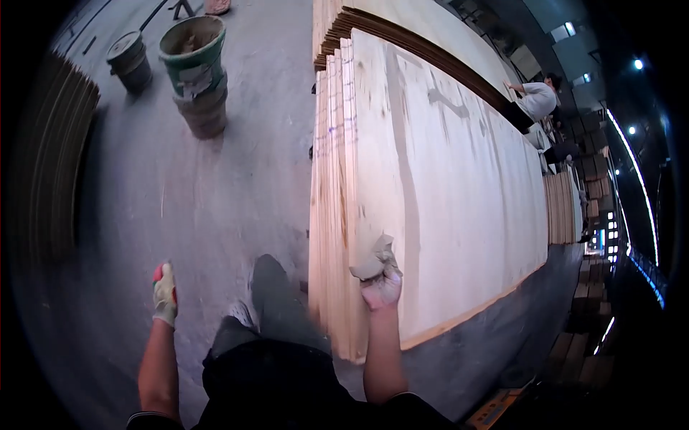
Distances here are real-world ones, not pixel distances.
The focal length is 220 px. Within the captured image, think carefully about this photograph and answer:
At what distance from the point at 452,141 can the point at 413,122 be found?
9.61 inches

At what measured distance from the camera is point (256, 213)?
4.124 ft

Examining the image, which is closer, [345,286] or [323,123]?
[345,286]

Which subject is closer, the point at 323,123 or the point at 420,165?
the point at 420,165

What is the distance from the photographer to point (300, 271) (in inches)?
53.39

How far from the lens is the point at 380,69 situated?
2.353 feet

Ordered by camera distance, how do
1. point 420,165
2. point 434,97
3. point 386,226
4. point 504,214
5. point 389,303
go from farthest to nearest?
point 504,214, point 434,97, point 420,165, point 386,226, point 389,303

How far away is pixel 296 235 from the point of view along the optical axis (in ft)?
4.50

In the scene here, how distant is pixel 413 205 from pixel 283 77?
138.0cm

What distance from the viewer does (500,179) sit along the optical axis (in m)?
1.05

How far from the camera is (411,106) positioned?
2.510ft

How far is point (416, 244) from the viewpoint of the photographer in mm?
716

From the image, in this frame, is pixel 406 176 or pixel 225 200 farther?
pixel 225 200

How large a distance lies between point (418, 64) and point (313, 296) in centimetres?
117.0

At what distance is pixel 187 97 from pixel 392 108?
869mm

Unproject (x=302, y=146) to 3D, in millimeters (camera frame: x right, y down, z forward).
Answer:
(-258, -473, 1446)

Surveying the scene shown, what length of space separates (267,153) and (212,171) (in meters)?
0.37

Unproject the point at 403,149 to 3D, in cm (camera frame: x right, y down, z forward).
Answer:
(22.1, -23.1, 72.5)

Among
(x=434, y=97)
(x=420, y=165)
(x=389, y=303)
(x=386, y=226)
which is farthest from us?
(x=434, y=97)

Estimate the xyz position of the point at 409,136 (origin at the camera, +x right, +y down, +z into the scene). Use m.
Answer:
(0.255, -0.290, 0.743)

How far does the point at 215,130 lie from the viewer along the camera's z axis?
1.12 m

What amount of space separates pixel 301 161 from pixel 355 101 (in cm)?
83.6

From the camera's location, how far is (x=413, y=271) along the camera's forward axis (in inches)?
27.83
